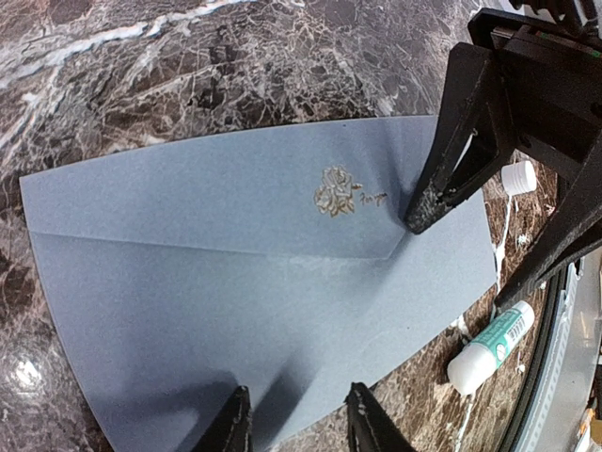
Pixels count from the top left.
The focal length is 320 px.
(1) Taking 60 mm as the threshold, is the spot at (516,43) beyond it from the camera? (Y/N)
Solution: Y
(2) Report the point-to-point distance between the spot at (516,43) and the spot at (440,419). In millimetres, please. No need to be exact. Use a full sentence.
Solution: A string stretched from the spot at (516,43) to the spot at (440,419) would measure 185 mm.
(3) How far from the spot at (193,61) is the spot at (424,338) in millimetres? No need to be exact. Use a full sentence.
Solution: Measured point to point, the spot at (424,338) and the spot at (193,61) are 156 mm apart.
(4) From this vantage point, how far off is the spot at (193,61) in millimetres? No need to be exact. Use a full sentence.
Solution: The camera sees the spot at (193,61) at a depth of 101 mm.
(5) For my depth test, please say which of the spot at (518,154) and the spot at (440,419) is the farther object. Use a full sentence.
Solution: When the spot at (518,154) and the spot at (440,419) are compared by camera distance, the farther is the spot at (518,154).
(6) How far is the spot at (518,154) away from the spot at (259,184) in millimetres? No need to be exact. Use a full sentence.
Solution: The Euclidean distance from the spot at (518,154) to the spot at (259,184) measures 253 mm.
(7) Hey, which is nearer the camera, the spot at (259,184) or the spot at (424,338)? Use a full sentence.
Solution: Out of the spot at (259,184) and the spot at (424,338), closest to the camera is the spot at (259,184).
